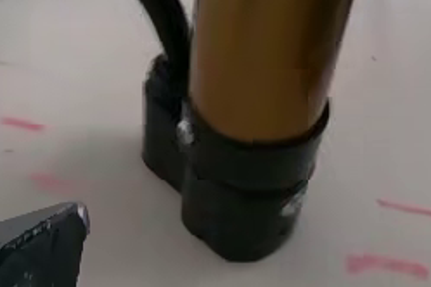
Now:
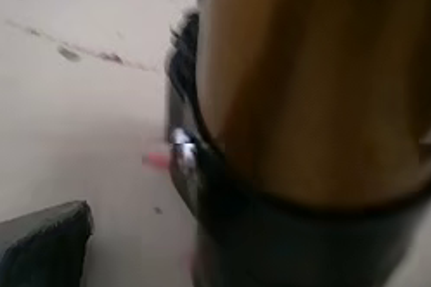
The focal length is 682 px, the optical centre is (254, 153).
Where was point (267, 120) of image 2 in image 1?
moved
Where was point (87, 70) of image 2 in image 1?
out of view
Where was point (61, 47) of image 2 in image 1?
out of view
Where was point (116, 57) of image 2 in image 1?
out of view
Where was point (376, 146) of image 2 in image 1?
moved
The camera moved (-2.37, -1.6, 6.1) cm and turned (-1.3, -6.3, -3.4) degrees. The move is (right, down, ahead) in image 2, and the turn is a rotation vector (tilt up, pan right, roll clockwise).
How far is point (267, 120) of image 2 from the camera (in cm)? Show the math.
Same point in image 1: it moved, so can't triangulate
Depth ≈ 6.8 cm
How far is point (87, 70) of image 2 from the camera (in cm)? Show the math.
Same point in image 1: out of view, so can't triangulate
Depth ≈ 12.9 cm
